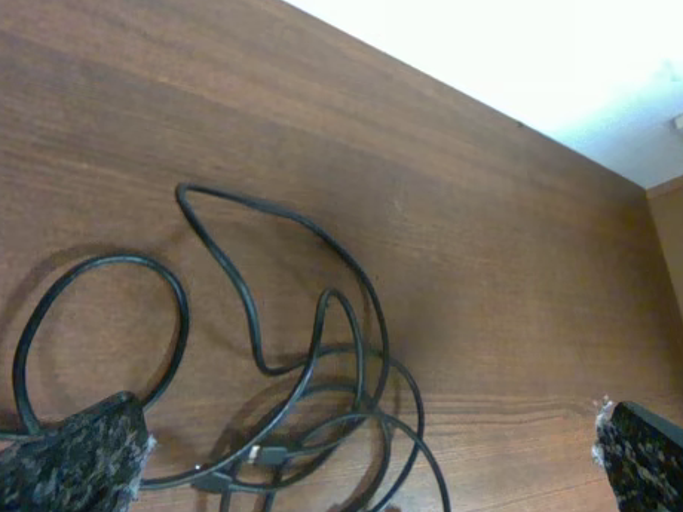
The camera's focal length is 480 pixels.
Query: Depth to the spot at pixel x=585, y=487, please.
Result: 52.5 cm.
Query: If you measured straight from the spot at pixel x=115, y=391 to the spot at pixel x=216, y=428 with a ruler, what would you get?
Result: 6.7 cm.
Query: In this picture, how far from the camera is the spot at pixel x=216, y=428?
Result: 32.4 cm.
Query: Which is the far one, the spot at pixel x=241, y=312 or the spot at pixel x=352, y=180?
Result: The spot at pixel x=352, y=180.
Query: Does the spot at pixel x=655, y=469 lie farther from the camera than the spot at pixel x=115, y=391? Write 1 for yes and 0 for no.
Result: 0
Query: Camera distance of the spot at pixel x=412, y=469?
Result: 40.0 cm.
